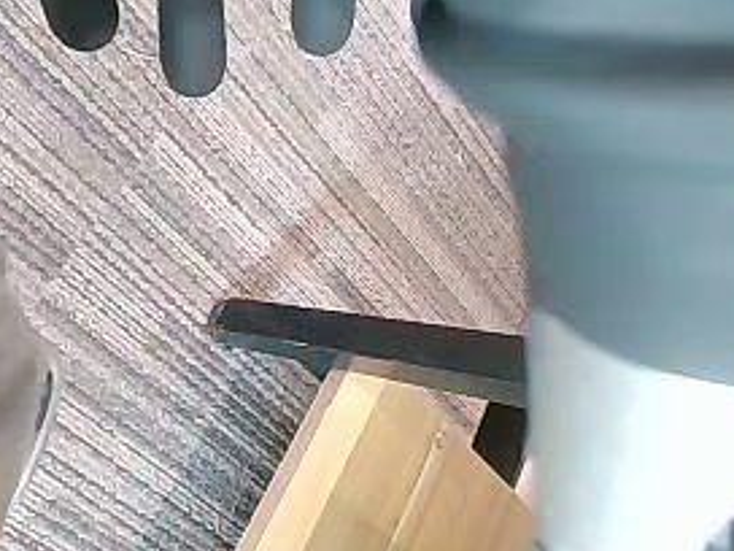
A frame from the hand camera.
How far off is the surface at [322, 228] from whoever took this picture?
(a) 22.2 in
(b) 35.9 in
a

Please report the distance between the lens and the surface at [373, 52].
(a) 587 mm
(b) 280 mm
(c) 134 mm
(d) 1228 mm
a

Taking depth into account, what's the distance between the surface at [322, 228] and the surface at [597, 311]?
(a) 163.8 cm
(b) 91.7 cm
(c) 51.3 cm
c

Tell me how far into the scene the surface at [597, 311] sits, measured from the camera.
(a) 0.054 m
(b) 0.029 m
a

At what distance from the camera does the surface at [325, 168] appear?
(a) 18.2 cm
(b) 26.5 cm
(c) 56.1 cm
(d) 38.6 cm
c

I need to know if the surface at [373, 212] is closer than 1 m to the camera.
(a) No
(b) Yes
b

